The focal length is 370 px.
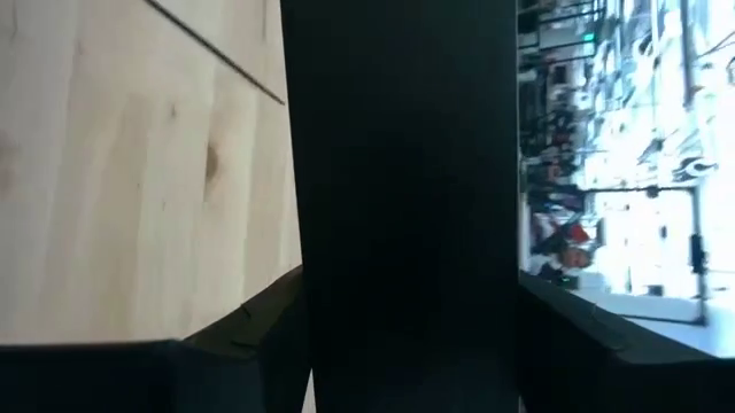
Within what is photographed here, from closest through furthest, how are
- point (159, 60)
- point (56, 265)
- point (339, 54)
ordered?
1. point (339, 54)
2. point (56, 265)
3. point (159, 60)

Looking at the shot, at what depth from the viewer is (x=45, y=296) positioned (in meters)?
0.180

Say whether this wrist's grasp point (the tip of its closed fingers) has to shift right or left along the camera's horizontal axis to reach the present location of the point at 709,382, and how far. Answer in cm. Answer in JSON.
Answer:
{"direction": "right", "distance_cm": 2.9}

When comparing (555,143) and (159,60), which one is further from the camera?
(555,143)

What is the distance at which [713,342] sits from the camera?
2556 mm

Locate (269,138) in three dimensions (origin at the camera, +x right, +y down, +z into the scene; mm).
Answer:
(-89, -63, 329)

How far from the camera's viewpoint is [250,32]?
1.018 feet

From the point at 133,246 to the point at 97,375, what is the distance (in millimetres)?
218

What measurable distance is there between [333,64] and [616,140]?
379.9 cm

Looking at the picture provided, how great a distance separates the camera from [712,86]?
9.361 ft

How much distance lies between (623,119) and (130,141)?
12.540 ft

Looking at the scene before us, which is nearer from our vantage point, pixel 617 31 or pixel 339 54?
pixel 339 54

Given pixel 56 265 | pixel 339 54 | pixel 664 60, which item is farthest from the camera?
pixel 664 60

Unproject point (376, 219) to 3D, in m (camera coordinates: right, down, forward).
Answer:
(0.001, 0.002, 0.079)

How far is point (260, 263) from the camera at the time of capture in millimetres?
315

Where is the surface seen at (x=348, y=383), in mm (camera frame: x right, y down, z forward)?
(-5, 40, 85)

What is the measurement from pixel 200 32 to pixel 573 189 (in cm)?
356.6

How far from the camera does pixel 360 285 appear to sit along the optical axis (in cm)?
8.1

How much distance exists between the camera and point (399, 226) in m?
0.079

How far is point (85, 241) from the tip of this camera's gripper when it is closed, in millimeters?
184

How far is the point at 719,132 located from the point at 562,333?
3844mm

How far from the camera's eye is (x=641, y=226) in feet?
9.680

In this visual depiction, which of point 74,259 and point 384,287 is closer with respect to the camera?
point 384,287

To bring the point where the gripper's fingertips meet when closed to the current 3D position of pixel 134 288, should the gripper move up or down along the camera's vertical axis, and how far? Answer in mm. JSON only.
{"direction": "down", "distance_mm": 29}

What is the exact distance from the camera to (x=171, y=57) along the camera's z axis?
0.802 feet

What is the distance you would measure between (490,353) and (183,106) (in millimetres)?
251

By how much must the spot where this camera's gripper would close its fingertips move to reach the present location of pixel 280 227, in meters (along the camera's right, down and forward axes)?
(-0.092, -0.001, 0.231)
